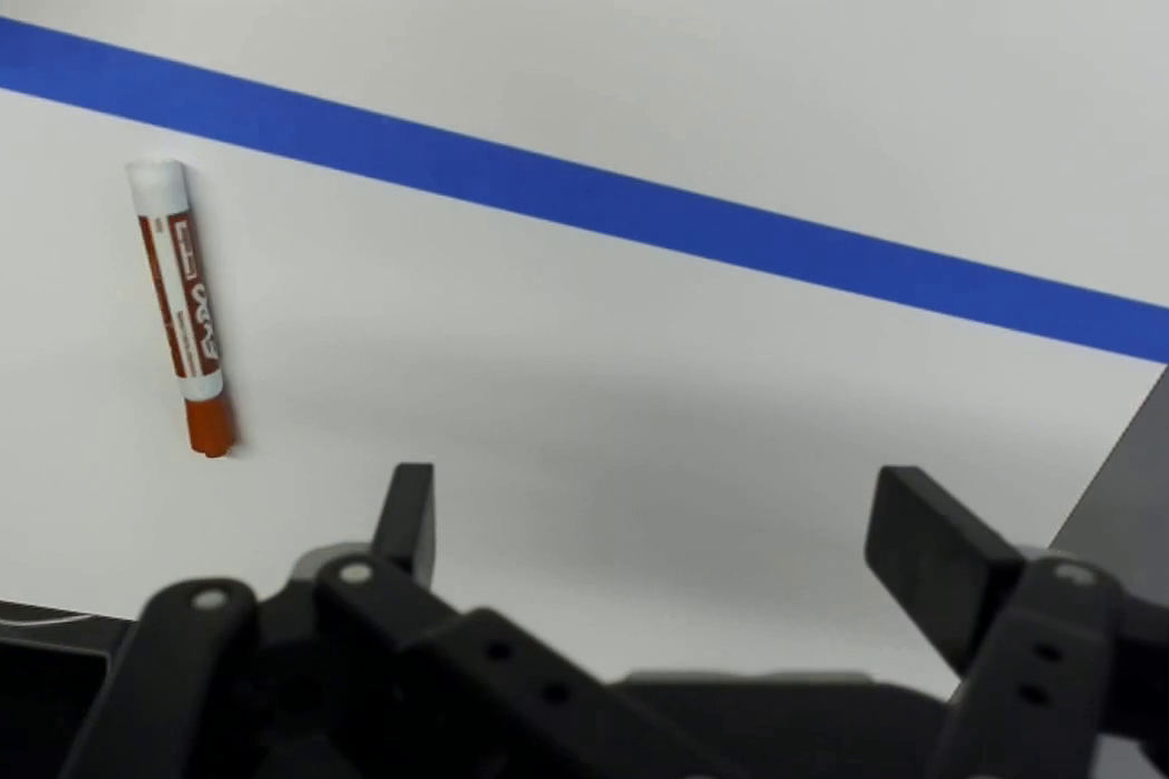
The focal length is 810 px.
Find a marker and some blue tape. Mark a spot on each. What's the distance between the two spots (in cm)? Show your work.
Marker: at (183, 307), depth ≈ 32.5 cm
Blue tape: at (490, 165), depth ≈ 31.7 cm
Gap across the image ≈ 13.4 cm
Depth gap = 32.5 - 31.7 = 0.8 cm
Distance = √(gap across the image² + depth gap²) = √(13.4² + 0.8²) = 13.4 cm
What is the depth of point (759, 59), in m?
0.302
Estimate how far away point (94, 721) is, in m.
0.087
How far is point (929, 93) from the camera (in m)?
0.310
